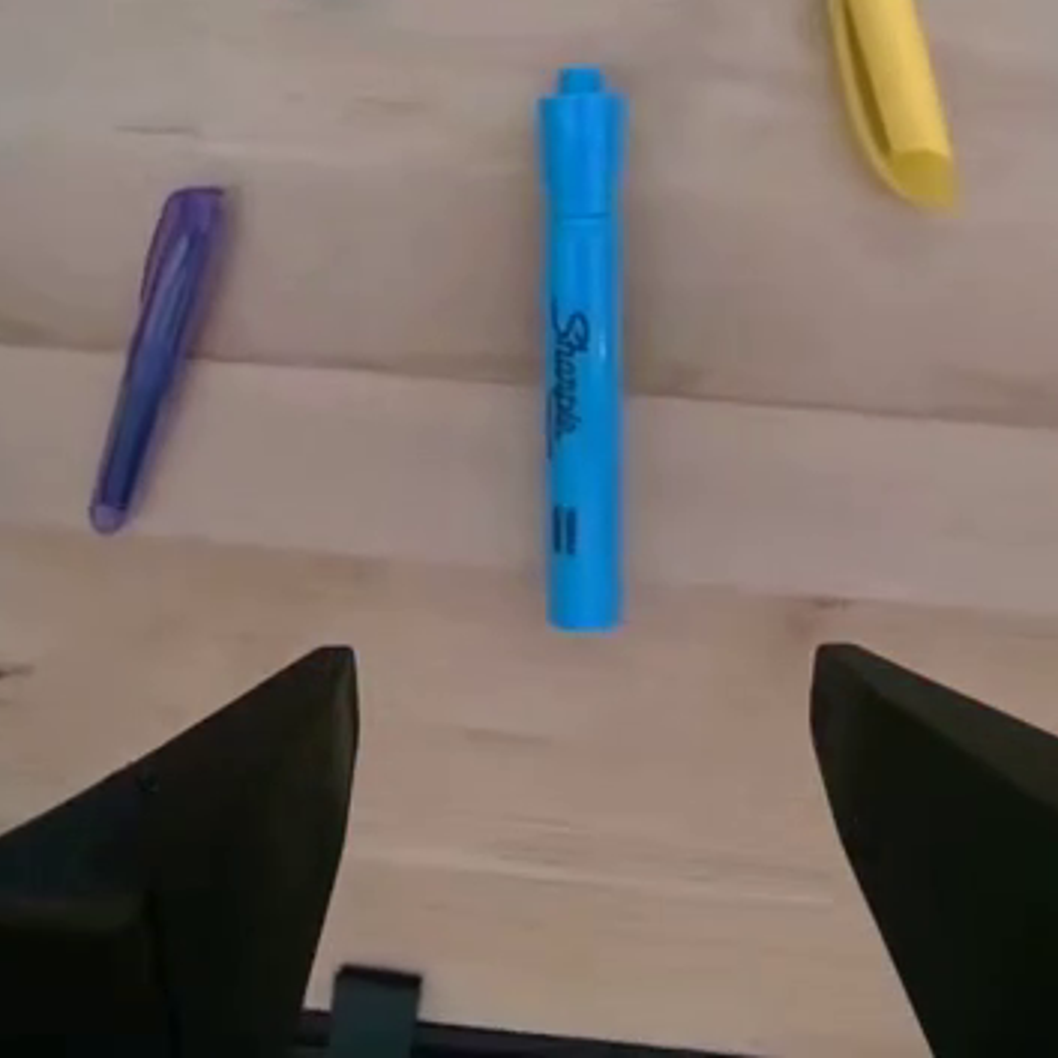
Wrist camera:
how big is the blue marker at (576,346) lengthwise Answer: about 122 mm
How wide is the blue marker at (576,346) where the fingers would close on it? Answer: about 17 mm
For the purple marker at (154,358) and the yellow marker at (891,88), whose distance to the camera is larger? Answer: the purple marker
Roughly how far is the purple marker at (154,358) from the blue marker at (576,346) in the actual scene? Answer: about 98 mm
